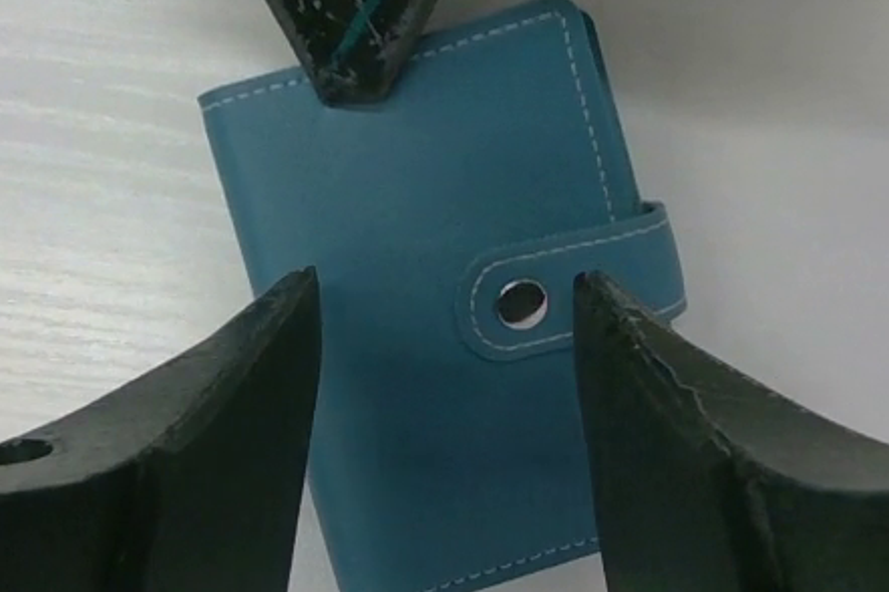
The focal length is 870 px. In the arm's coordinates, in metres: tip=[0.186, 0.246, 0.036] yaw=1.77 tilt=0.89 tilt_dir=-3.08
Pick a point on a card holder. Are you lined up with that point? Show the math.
Card holder: pixel (449, 196)
Where the gripper would land if it went straight down: (437, 280)
Gap right in the image ≈ 0.002 m
Gap up in the image ≈ 0.016 m
Image right, in the arm's axes = (cos(yaw), sin(yaw)) = (cos(1.77), sin(1.77)) = (-0.198, 0.980)
Image up, in the arm's axes = (-sin(yaw), cos(yaw)) = (-0.980, -0.198)
Move = gap right · image right + gap up · image up = 0.002 · (-0.198, 0.980) + 0.016 · (-0.980, -0.198) = (-0.016, -0.001) m
New position = tip + move = (0.186, 0.246) + (-0.016, -0.001) = (0.170, 0.245) m
Length of the move = √((-0.016)² + (-0.001)²) = 0.016 m
Lined up (within 0.02 m)? 0.016 < 0.02, so yes
